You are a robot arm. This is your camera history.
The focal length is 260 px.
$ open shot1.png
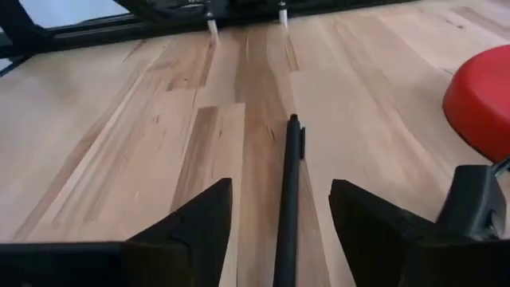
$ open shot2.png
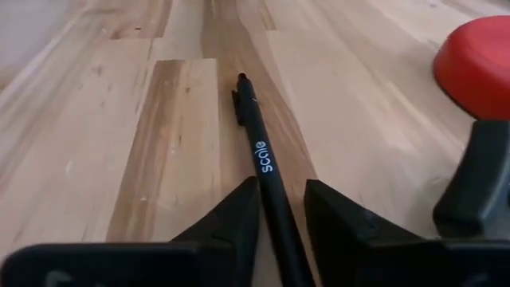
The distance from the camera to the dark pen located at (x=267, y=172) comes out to 9 cm.
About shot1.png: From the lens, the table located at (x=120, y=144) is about 22 cm away.
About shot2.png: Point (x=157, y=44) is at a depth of 17 cm.
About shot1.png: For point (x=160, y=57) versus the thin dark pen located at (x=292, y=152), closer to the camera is the thin dark pen located at (x=292, y=152).
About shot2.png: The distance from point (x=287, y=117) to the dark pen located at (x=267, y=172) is 4 cm.
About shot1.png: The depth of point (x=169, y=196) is 17 cm.
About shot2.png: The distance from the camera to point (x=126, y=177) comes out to 10 cm.
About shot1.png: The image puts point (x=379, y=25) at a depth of 33 cm.
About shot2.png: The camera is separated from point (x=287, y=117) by 12 cm.
